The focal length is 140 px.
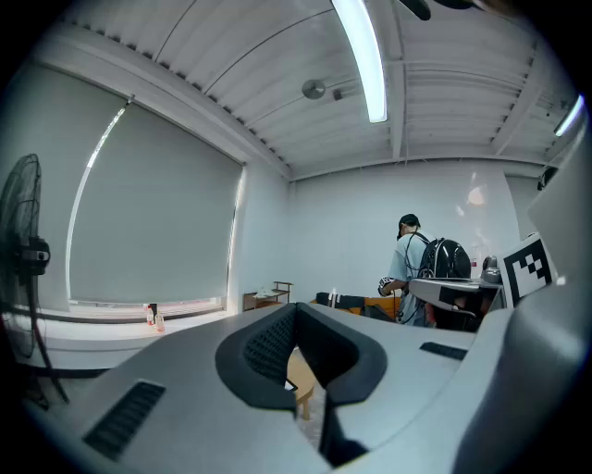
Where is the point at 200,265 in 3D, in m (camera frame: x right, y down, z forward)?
(-1.240, 0.403, 1.581)

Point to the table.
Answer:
(302, 374)

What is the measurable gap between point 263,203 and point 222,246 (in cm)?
97.7

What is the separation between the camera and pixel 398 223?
6.595ft

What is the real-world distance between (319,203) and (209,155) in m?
2.079

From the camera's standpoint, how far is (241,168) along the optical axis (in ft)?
7.107

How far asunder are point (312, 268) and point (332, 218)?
100.9 cm

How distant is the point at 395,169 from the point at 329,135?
1.340 m

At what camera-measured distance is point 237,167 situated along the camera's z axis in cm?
208.9

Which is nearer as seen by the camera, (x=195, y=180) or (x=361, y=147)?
(x=195, y=180)

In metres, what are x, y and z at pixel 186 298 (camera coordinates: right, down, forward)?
(-1.352, 0.794, 1.371)

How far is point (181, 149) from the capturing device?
1291 millimetres

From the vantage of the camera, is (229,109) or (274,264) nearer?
(229,109)

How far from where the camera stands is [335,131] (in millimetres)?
1843

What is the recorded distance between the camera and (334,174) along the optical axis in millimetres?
2685

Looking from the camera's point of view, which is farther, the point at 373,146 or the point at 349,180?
the point at 349,180

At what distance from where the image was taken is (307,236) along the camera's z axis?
2.764m

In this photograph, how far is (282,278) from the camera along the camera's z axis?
2.806 m
